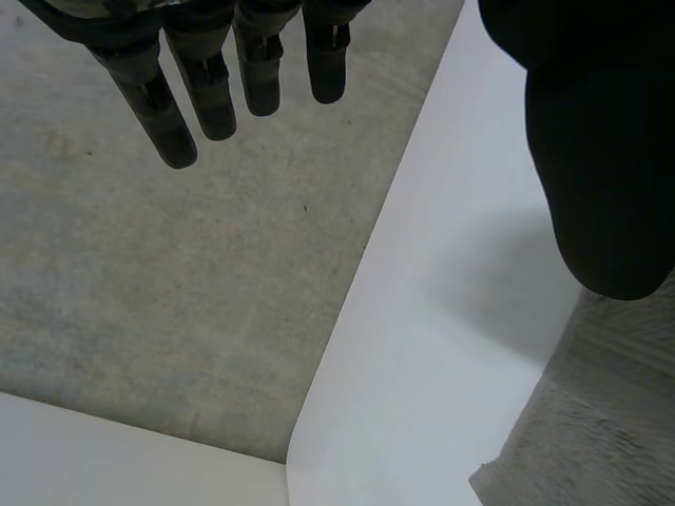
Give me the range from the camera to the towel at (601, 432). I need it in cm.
16.1cm

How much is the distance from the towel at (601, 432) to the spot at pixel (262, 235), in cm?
46.1cm

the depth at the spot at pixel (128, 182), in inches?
20.5in

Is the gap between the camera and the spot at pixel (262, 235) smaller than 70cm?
yep

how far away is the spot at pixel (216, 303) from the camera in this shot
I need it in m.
0.562m

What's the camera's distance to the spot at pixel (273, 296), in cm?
57.5cm

